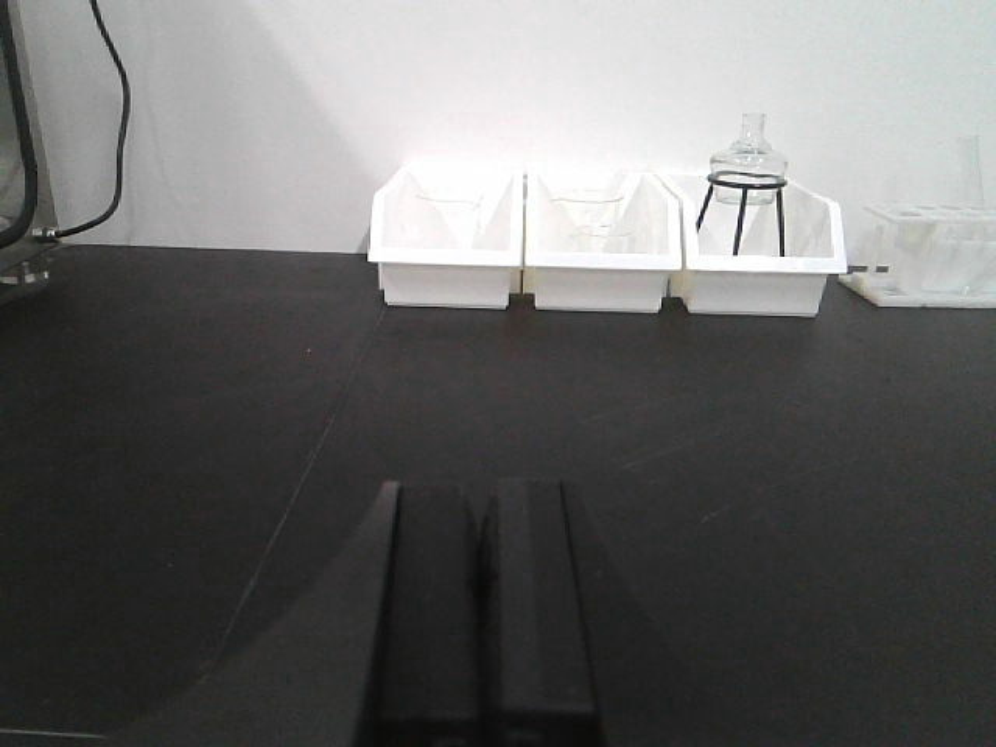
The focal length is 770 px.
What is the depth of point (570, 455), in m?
0.52
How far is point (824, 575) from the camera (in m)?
0.41
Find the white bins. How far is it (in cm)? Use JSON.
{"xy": [599, 240], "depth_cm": 90.6}
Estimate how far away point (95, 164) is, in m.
0.95
